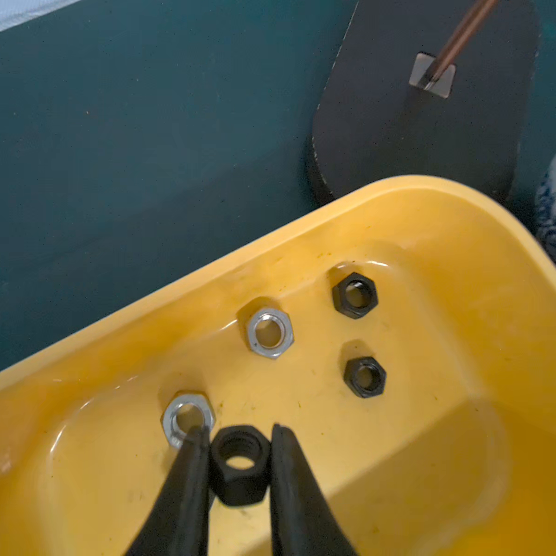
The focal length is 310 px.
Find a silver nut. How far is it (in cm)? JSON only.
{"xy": [272, 340], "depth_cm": 16.6}
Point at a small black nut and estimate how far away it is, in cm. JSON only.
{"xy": [364, 373], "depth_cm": 16.3}
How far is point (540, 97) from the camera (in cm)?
20.9
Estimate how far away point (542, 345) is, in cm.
12.6
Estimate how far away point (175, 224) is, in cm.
18.1
